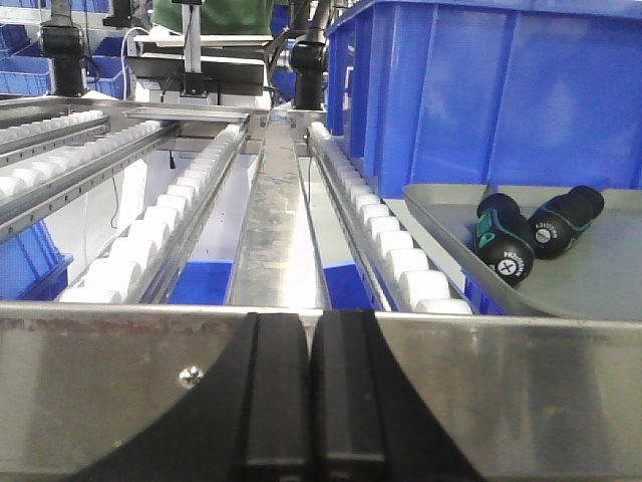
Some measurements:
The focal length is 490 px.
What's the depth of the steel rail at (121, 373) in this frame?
6.3 inches
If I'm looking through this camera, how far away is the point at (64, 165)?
20.5 inches
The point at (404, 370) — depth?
6.7 inches
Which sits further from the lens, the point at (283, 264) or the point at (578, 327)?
the point at (283, 264)
